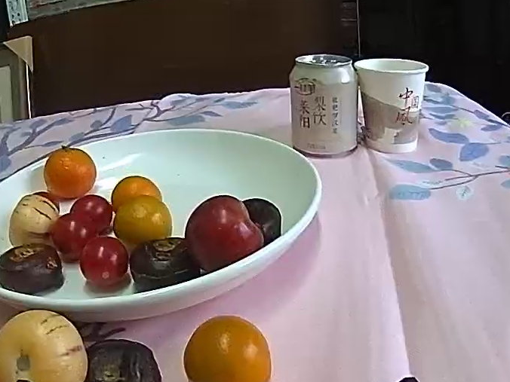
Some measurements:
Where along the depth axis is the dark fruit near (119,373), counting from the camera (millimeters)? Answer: 196 mm.
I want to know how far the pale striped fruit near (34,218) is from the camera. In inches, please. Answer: 11.4 in.
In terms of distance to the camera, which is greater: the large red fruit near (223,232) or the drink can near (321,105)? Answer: The drink can.
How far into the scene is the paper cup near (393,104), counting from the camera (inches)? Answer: 15.5 in.
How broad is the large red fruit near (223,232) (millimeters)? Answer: 36 mm.
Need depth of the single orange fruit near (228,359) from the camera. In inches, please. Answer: 7.5 in.
